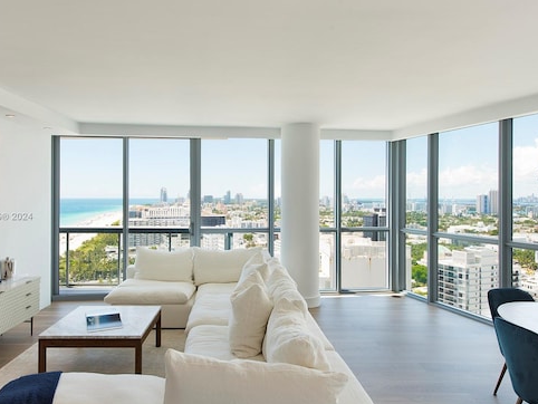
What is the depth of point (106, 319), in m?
3.518
